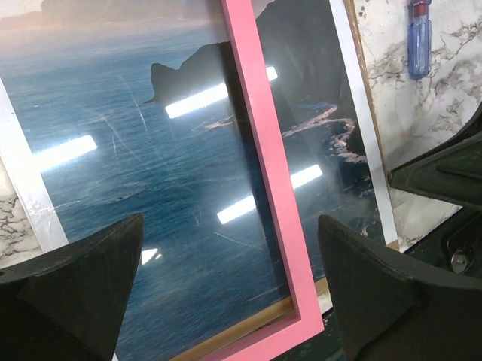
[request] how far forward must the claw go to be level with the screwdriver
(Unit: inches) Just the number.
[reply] 10
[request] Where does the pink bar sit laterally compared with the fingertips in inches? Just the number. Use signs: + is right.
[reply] +1
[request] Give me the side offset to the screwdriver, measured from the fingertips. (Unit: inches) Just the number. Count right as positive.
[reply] +8
